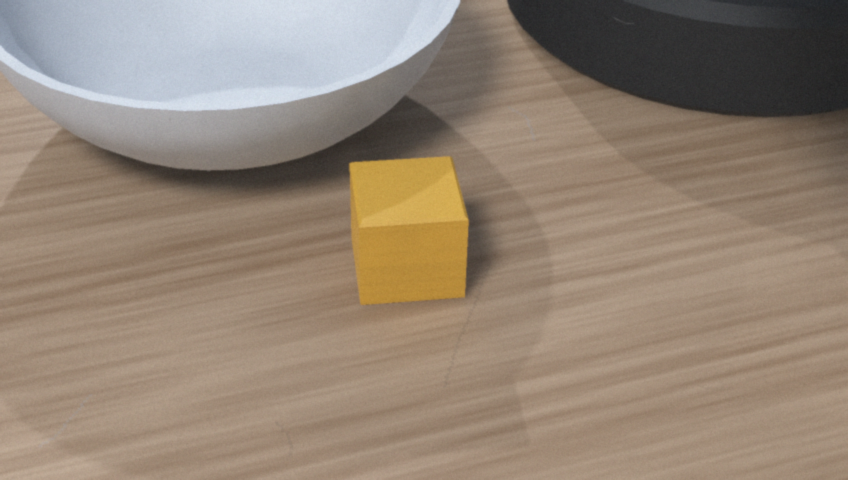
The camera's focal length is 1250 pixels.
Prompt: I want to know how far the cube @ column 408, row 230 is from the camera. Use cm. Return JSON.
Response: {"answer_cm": 27.8}

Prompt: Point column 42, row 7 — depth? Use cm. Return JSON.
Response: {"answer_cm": 35.2}

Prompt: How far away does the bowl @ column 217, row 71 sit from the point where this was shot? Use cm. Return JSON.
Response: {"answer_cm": 36.4}

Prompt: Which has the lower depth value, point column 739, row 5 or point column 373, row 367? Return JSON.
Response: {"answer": "point column 373, row 367"}

